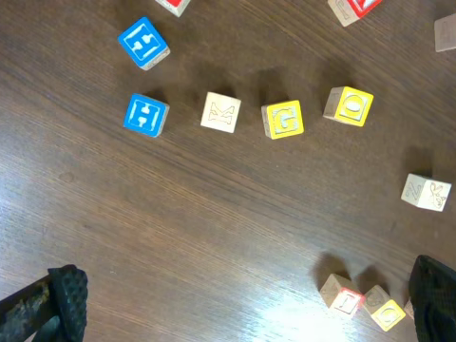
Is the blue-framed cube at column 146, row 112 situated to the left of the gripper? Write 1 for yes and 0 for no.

1

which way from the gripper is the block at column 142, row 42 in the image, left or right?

Left

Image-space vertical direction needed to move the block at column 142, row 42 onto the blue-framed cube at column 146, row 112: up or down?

Down

